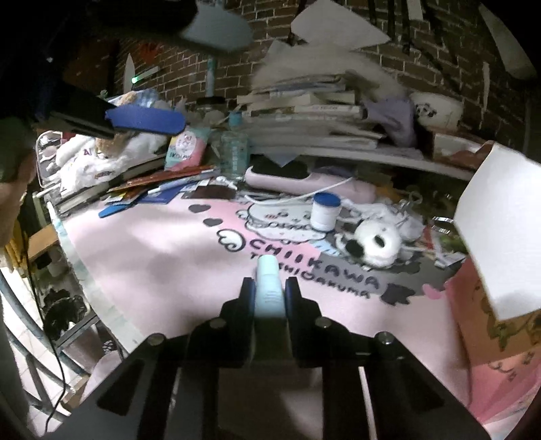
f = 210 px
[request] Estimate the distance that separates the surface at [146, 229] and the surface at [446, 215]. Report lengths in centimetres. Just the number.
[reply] 43.5
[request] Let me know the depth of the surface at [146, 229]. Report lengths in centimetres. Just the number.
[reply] 20.5
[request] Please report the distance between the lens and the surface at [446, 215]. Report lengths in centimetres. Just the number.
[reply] 25.0
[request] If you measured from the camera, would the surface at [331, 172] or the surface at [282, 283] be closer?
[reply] surface at [282, 283]
